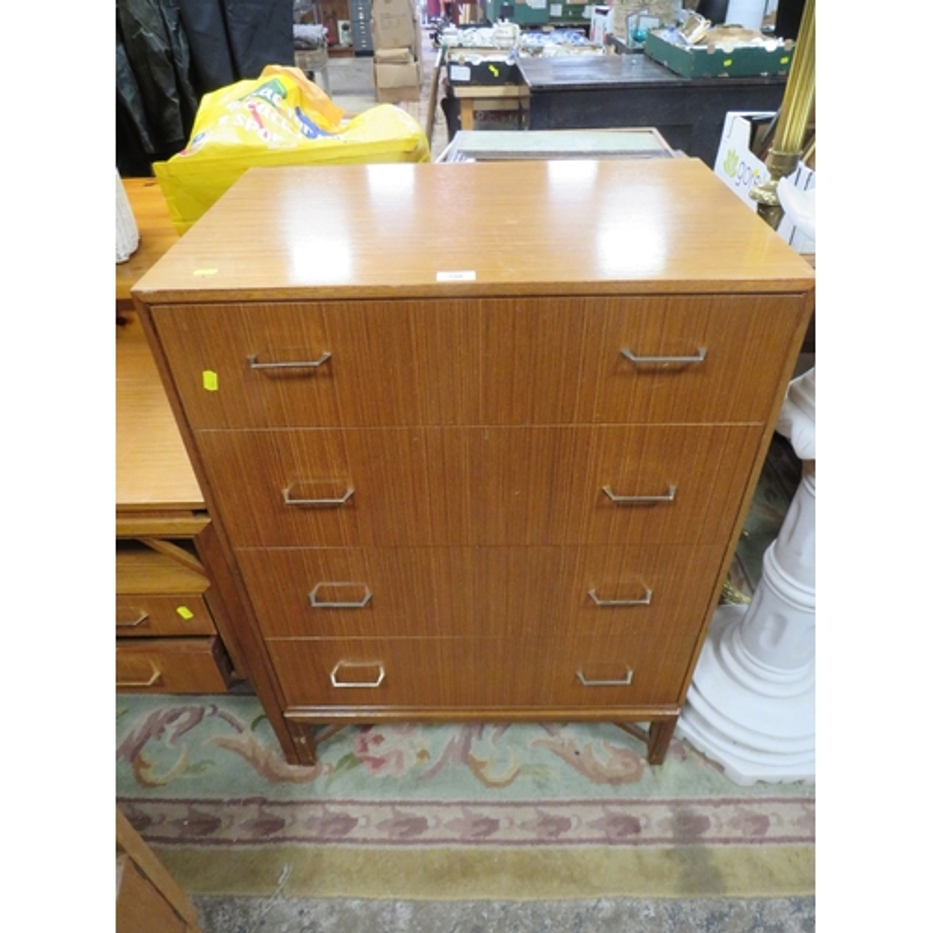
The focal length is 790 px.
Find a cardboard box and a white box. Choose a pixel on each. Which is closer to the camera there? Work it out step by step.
Cardboard box: pixel (715, 58), depth ≈ 206.2 cm
White box: pixel (756, 170), depth ≈ 132.6 cm
Depths: 132.6 < 206.2
Answer: white box
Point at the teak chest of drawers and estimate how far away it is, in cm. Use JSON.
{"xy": [476, 428], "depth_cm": 99.5}
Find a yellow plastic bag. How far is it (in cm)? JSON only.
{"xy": [278, 139], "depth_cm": 134.7}
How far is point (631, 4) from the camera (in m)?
2.822
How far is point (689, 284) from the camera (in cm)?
89.0
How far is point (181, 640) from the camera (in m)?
1.389
